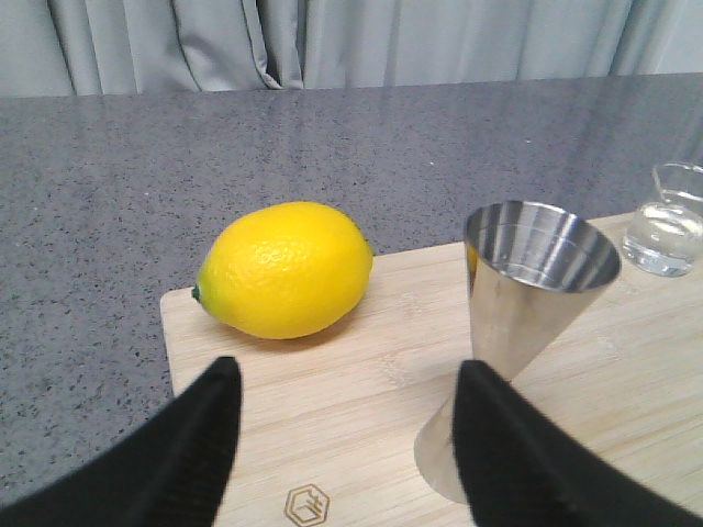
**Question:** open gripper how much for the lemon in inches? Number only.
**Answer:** 2.9

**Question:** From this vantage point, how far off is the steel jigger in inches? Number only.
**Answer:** 7.2

